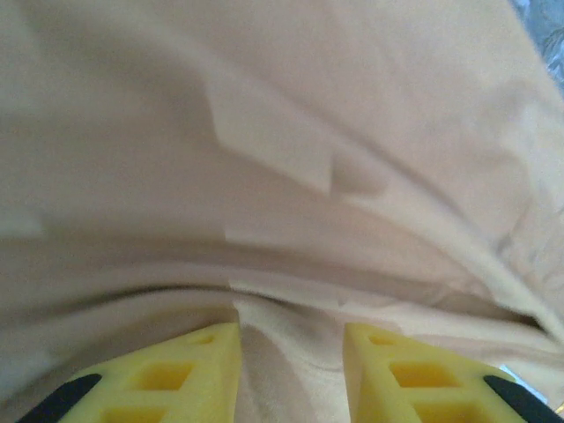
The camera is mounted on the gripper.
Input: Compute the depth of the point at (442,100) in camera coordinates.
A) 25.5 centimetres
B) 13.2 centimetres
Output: B
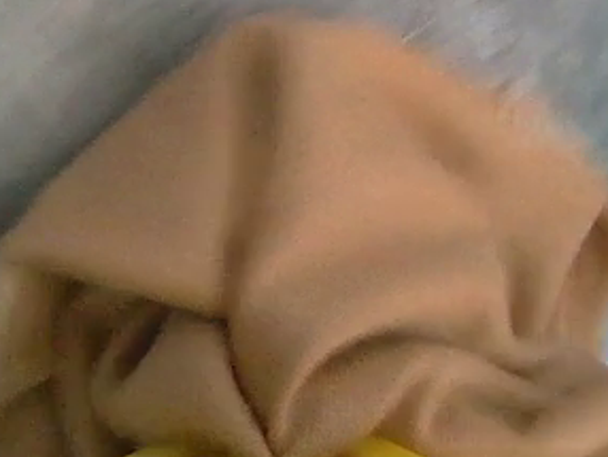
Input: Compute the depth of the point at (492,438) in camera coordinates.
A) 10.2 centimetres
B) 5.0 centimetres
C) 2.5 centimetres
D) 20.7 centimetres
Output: A
